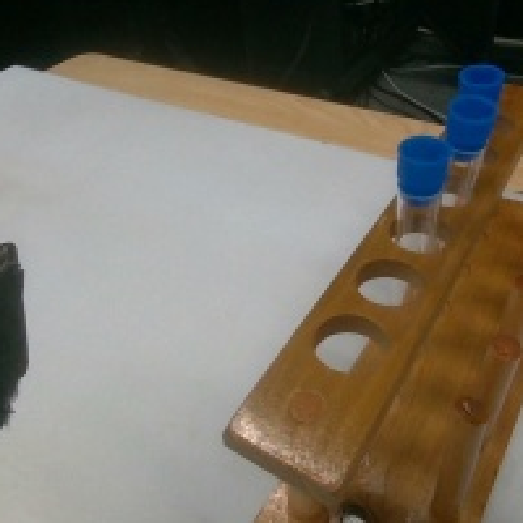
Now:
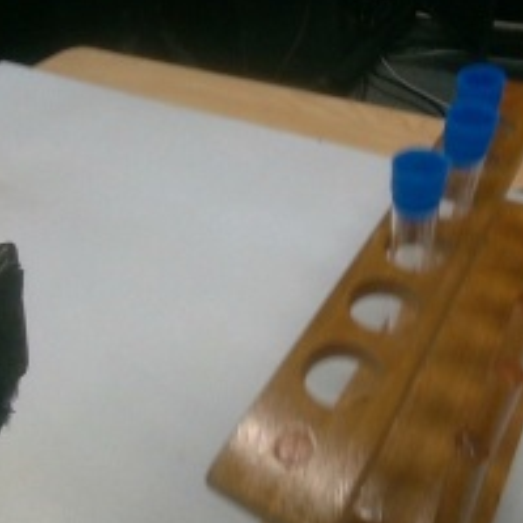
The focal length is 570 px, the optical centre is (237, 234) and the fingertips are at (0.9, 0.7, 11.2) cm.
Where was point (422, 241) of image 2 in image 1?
[425, 228]
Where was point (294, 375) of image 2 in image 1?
[305, 344]
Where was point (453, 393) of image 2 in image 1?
[453, 376]
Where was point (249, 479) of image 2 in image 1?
[264, 436]
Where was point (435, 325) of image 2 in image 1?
[437, 304]
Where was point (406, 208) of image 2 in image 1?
[411, 194]
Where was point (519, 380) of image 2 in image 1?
[516, 353]
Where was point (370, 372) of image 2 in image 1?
[375, 345]
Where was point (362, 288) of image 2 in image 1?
[369, 268]
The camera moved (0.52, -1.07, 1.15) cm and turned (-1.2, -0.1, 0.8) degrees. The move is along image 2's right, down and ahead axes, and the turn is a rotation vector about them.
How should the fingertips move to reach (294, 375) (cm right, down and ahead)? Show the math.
Match in image 1: (305, 344)
Lens distortion: small
Corrected for the turn = (305, 344) rotated by (1.2, 0.1, -0.8) degrees = (307, 331)
Disparity in y = 331 - 375 = -44 px
Pixels from centre = 331 - 234 = 97 px
Depth = (focal length * move down - pixels from centre * move ahead) / disparity = (570 * (-1.07) - 97 * 1.15) / (-44) = (-609.9 - 111.55) / (-44) = -721.45 / (-44) = 16.4 cm
Right of the camera = (x - centre x) * depth / focal length = (294 - 237) * 16.4 / 570 = 1.6 cm
Down from the camera = (y - centre y) * depth / focal length = (375 - 234) * 16.4 / 570 = 4.1 cm
From the fingertips = (right, down, depth) - fingertips = (1.6, 4.1, 16.4) - (0.9, 0.7, 11.2) = (0.7, 3.4, 5.2) cm
Between the fingers? no
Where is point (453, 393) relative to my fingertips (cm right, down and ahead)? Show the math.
Match in image 1: (453, 376)
Lens distortion: small
Corrected for the turn = (453, 376) rotated by (1.2, 0.1, -0.8) degrees = (455, 360)
Disparity in y = 360 - 393 = -33 px
Pixels from centre = 360 - 234 = 126 px
Depth = (focal length * move down - pixels from centre * move ahead) / disparity = (570 * (-1.07) - 126 * 1.15) / (-33) = (-609.9 - 144.9) / (-33) = -754.8 / (-33) = 22.9 cm
Right of the camera = (x - centre x) * depth / focal length = (453 - 237) * 22.9 / 570 = 8.7 cm
Down from the camera = (y - centre y) * depth / focal length = (393 - 234) * 22.9 / 570 = 6.4 cm
From the fingertips = (right, down, depth) - fingertips = (8.7, 6.4, 22.9) - (0.9, 0.7, 11.2) = (7.8, 5.7, 11.7) cm
Between the fingers? no
